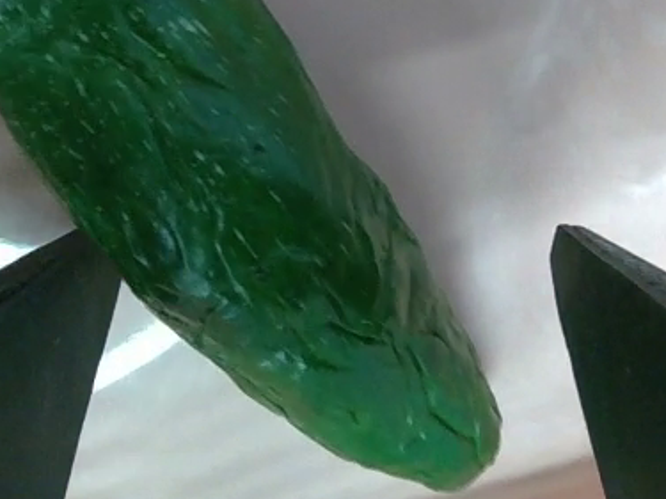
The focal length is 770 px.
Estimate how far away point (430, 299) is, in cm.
14.3
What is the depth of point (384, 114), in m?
0.155
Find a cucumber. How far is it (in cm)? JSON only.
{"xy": [153, 93], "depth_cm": 10.7}
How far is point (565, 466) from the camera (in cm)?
23.1
